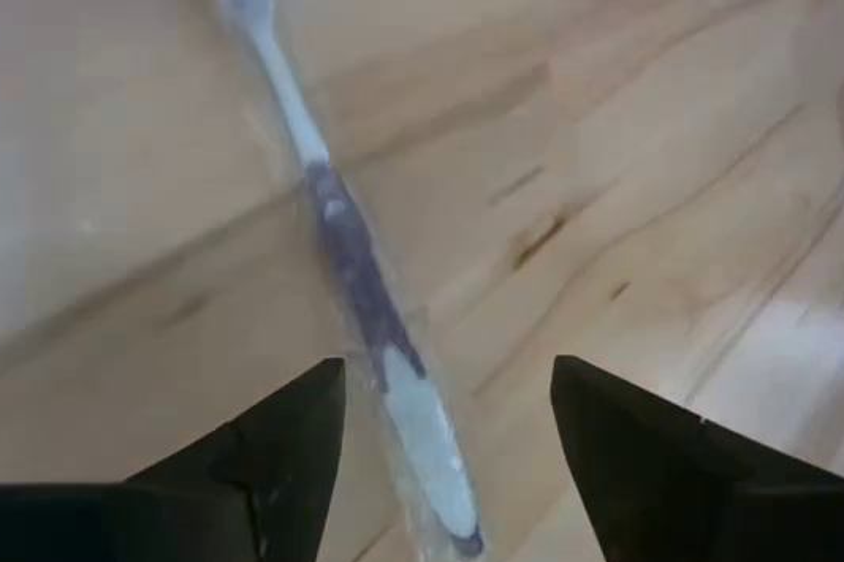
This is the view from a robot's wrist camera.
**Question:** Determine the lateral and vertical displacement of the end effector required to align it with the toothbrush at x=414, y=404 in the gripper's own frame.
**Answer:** left: 0.9 cm, down: 2.6 cm

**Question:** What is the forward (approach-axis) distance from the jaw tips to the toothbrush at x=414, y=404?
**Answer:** 3.1 cm

